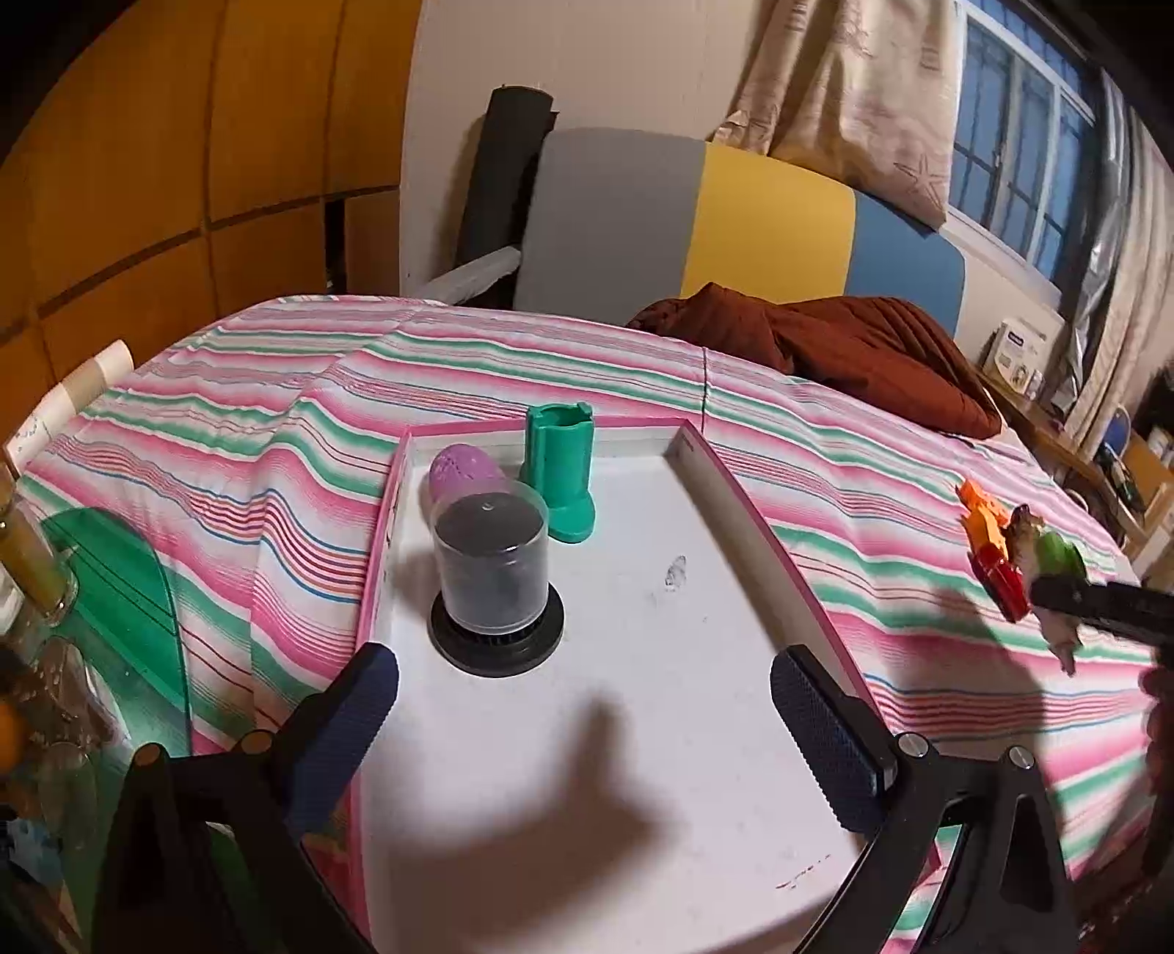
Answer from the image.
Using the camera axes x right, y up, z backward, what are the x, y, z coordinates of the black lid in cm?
(-3.5, -5.8, -17.2)
